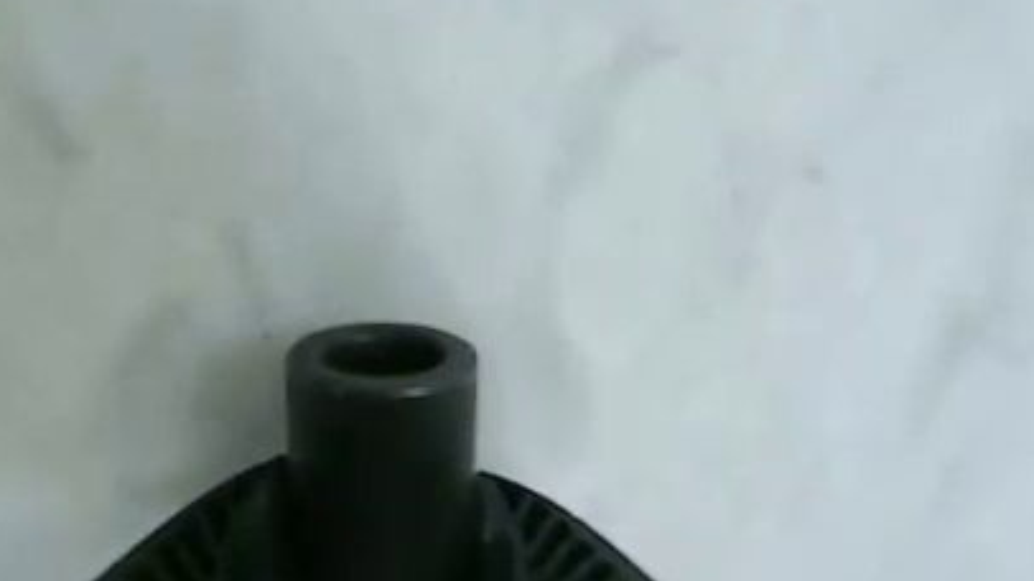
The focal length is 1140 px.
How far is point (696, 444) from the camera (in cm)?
14.9
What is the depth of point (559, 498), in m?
0.150
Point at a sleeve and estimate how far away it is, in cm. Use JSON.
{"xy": [383, 411], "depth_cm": 11.7}
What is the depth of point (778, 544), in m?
0.154
